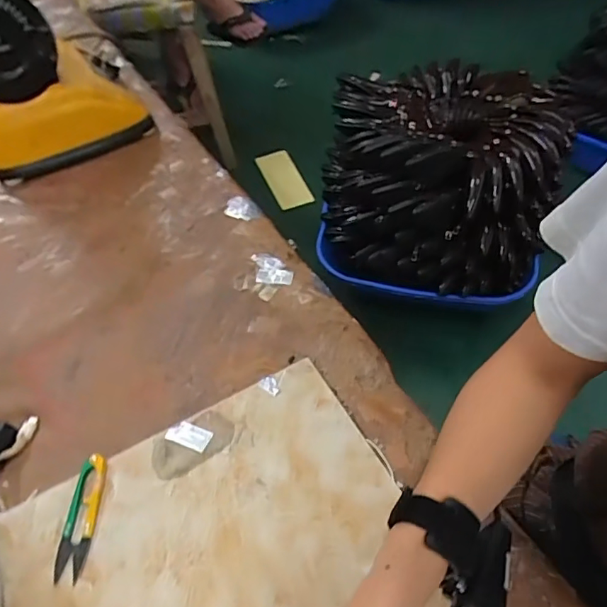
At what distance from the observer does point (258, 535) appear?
1.316 feet

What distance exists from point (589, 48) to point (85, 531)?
5.764ft

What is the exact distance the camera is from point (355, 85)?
1247 mm

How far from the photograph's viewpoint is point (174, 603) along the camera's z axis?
0.374m

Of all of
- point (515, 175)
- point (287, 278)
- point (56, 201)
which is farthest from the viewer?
point (515, 175)

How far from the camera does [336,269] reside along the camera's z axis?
1327 millimetres

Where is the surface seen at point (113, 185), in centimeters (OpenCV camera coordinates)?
(-24.3, -14.6, 74.9)

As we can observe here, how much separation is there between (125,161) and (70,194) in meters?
0.088

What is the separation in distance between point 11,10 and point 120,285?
0.320 metres

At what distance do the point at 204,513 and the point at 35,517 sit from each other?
0.458 ft

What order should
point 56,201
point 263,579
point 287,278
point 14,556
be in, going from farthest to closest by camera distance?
point 56,201 > point 287,278 > point 14,556 > point 263,579

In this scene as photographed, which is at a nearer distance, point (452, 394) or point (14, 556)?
point (14, 556)

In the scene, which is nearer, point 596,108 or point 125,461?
point 125,461

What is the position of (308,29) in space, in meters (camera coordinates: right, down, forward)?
(0.048, -1.141, 2.410)

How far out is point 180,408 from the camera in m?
0.501

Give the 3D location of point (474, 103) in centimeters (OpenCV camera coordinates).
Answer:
(41.9, -46.9, 126.5)

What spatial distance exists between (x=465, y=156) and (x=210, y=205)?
67.3 cm

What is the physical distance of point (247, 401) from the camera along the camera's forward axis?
0.485 m

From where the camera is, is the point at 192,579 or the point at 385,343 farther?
the point at 385,343

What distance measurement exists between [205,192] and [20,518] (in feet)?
1.423

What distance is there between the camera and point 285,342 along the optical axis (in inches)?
20.95

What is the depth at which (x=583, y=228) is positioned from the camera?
11.96 inches

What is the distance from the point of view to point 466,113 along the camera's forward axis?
50.18 inches
